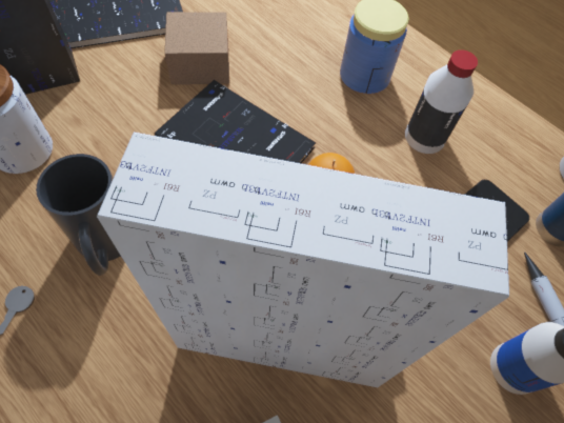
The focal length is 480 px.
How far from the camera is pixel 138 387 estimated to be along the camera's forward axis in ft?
1.569

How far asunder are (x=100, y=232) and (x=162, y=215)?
268 millimetres

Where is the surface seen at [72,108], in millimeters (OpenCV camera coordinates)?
(-276, -135, 637)

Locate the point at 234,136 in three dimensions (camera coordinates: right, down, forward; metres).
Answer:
(-0.061, -0.096, 0.616)

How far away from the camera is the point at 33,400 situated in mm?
469

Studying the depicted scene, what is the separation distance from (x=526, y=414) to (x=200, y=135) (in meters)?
0.483

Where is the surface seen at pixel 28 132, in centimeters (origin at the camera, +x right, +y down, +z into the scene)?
(-28.3, -8.9, 54.4)

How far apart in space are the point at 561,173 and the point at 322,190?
505 millimetres

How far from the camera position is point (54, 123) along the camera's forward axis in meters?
0.624

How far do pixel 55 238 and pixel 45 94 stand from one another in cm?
21.9

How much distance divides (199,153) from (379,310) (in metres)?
0.140

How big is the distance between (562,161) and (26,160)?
26.38 inches

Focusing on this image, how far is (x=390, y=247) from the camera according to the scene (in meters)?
0.242

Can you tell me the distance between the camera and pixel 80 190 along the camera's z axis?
1.706ft

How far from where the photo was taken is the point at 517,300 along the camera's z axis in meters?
0.540

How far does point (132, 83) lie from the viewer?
66.3 cm

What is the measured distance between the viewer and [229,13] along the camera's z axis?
2.430 feet

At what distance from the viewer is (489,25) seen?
199.2 centimetres
